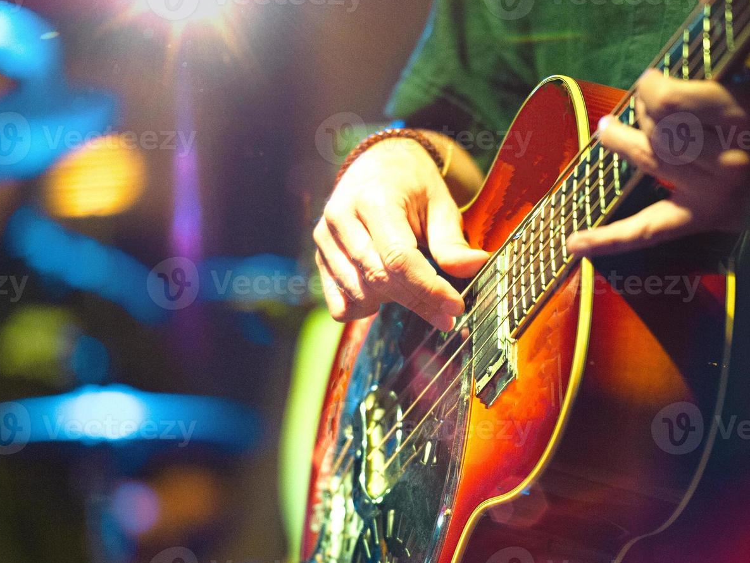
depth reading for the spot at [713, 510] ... 40.5 cm
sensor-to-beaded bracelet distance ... 62.7 cm
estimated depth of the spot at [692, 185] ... 34.0 cm
